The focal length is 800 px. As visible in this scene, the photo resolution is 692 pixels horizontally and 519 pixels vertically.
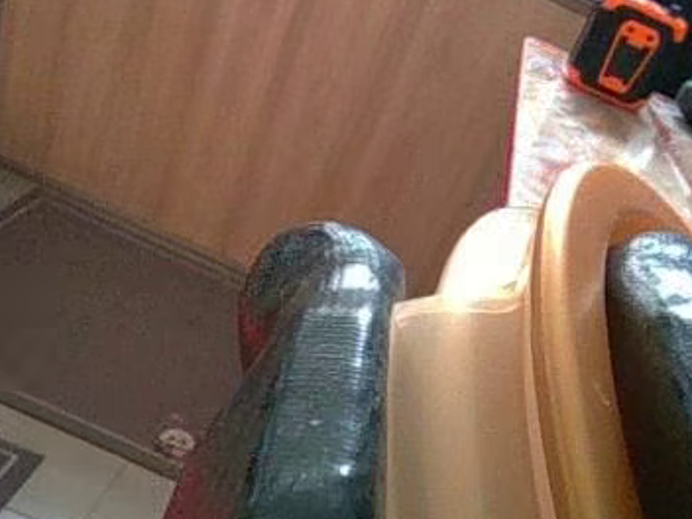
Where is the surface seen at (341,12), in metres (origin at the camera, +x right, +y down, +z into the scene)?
(-0.004, -0.332, 1.078)

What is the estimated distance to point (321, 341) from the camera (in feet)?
0.26

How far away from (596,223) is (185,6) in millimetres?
1121

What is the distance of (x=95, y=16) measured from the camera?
3.819 ft

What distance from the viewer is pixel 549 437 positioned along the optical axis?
0.07 meters

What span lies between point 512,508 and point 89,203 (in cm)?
130.9

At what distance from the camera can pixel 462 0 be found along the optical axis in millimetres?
1032

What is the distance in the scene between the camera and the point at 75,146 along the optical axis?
1.26 m

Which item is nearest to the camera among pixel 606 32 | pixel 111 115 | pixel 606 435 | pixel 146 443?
pixel 606 435

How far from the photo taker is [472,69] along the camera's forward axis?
1.07 meters

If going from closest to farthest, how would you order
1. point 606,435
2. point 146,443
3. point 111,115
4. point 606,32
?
point 606,435 < point 606,32 < point 146,443 < point 111,115

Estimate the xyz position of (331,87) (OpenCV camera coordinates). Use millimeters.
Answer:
(-17, -241, 1127)

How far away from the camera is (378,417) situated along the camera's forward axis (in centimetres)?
7.1

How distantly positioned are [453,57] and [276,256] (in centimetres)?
101.5

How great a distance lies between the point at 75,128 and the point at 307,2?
416 millimetres

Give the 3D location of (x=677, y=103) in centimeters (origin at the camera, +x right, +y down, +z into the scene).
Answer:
(31.5, -14.8, 72.4)

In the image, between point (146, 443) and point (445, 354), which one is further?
point (146, 443)

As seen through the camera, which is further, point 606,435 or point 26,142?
point 26,142

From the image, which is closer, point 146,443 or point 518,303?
point 518,303

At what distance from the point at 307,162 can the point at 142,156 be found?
0.838ft

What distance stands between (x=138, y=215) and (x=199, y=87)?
241mm

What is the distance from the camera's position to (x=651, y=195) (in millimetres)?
104

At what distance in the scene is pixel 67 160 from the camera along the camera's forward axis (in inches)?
50.29
